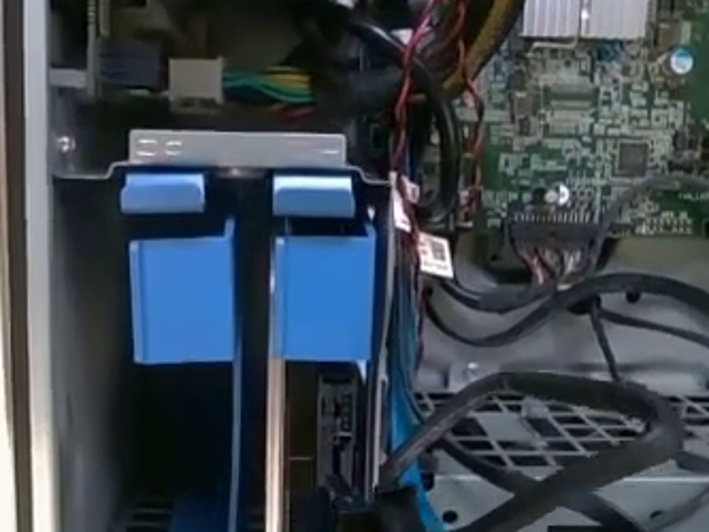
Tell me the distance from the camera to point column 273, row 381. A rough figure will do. 183 mm.
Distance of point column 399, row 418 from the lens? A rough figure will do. 243 mm.
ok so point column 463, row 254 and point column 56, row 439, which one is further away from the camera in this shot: Point column 463, row 254.
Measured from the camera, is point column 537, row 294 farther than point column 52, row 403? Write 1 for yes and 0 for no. 1
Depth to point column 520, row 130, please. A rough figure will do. 311 mm.
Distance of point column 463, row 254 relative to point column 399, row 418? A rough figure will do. 96 mm.
